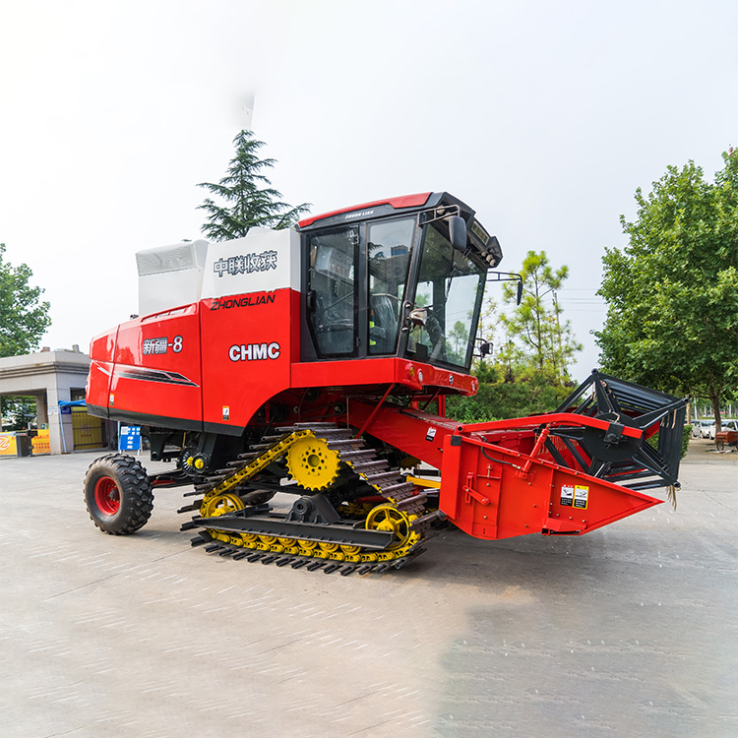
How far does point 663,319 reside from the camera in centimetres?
1780

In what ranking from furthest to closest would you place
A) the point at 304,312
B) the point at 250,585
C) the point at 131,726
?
the point at 304,312
the point at 250,585
the point at 131,726

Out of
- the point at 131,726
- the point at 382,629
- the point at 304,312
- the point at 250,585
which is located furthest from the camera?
the point at 304,312

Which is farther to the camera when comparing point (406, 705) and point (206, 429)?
point (206, 429)

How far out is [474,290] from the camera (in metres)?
6.27

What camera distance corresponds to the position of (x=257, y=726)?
8.85 feet

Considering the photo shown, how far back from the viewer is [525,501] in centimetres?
463

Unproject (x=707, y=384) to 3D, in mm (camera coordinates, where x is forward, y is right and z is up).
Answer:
(21438, 12859, -580)

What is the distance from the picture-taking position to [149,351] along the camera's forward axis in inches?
268

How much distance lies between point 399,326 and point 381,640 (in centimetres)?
269

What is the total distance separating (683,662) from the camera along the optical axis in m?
3.33

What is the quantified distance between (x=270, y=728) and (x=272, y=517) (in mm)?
3376

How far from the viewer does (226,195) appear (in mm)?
26266

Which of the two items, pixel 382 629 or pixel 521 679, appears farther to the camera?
pixel 382 629

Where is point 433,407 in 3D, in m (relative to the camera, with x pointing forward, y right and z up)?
(7.38, 0.84, -0.51)

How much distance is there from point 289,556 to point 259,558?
0.32 m

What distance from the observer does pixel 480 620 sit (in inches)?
157

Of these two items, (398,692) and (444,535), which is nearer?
(398,692)

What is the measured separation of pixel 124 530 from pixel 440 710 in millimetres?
5016

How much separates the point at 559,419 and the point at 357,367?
185 cm

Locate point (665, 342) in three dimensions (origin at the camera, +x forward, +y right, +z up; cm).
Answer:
(1805, 950, 84)

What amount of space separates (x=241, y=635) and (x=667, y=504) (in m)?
7.39

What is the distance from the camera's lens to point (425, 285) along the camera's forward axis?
5.45 metres
